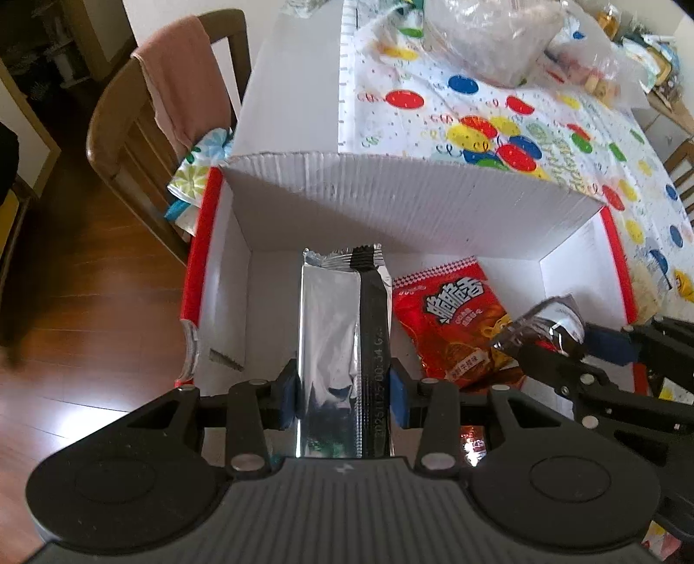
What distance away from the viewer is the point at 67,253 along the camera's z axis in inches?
40.58

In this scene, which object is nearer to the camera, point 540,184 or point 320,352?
point 320,352

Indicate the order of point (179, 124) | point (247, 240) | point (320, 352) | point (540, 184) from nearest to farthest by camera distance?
point (320, 352) → point (540, 184) → point (247, 240) → point (179, 124)

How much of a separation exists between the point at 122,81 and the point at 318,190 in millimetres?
425

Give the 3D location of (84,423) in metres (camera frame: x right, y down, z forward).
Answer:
(-0.947, 0.491, 0.824)

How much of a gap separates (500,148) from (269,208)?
11.44 inches

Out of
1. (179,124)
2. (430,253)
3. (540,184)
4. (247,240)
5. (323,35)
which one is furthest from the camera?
(179,124)

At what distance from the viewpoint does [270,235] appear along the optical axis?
0.789ft

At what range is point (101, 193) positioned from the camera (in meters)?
1.14

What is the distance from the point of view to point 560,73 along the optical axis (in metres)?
0.44

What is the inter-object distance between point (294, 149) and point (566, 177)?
0.34 metres

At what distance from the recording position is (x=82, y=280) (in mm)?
1000

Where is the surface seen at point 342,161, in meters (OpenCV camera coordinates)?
(-0.001, -0.072, 0.174)

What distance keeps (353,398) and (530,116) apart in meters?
0.46

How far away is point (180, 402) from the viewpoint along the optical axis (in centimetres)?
8.6

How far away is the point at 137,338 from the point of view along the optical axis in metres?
0.95

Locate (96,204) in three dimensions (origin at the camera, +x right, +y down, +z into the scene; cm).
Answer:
(-111.5, -38.3, 111.9)

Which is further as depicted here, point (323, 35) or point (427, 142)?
point (323, 35)

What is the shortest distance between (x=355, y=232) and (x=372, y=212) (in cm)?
2.8

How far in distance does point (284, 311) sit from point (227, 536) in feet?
0.69

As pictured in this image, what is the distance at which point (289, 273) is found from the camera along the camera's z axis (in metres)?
0.26

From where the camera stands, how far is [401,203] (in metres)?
0.21

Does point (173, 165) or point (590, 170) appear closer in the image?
point (590, 170)
